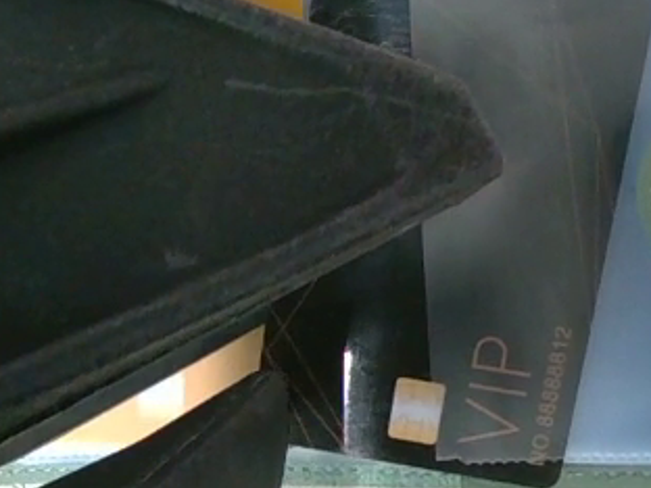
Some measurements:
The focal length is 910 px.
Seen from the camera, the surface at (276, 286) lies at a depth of 9.2 centimeters.
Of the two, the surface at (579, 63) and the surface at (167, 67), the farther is the surface at (579, 63).
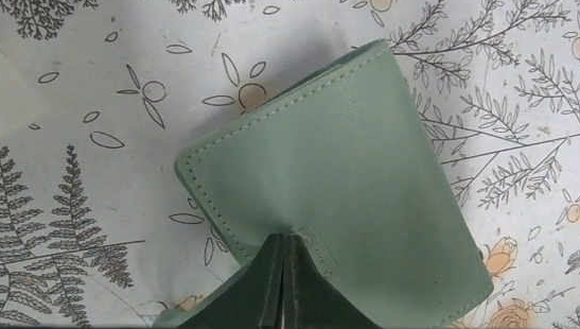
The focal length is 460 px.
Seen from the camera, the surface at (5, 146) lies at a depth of 13.1 centimeters.
